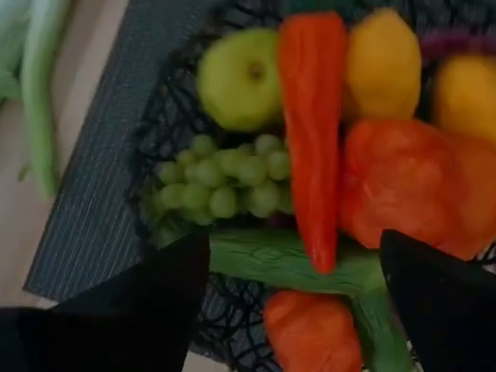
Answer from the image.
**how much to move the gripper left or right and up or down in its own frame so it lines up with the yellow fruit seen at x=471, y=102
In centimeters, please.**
right by 12.5 centimeters, up by 3.4 centimeters

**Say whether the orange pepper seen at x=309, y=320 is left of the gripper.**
no

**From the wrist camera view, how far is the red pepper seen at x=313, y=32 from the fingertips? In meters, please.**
0.138 meters

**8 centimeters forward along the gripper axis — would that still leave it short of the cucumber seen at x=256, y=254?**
yes

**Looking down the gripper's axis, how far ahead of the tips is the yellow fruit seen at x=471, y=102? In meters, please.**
0.132 meters

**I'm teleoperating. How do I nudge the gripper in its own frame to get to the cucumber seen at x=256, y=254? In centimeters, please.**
left by 1.9 centimeters, down by 6.3 centimeters, forward by 10.1 centimeters

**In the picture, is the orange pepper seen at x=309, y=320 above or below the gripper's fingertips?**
below

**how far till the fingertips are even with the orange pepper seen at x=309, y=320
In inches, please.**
2.9 inches

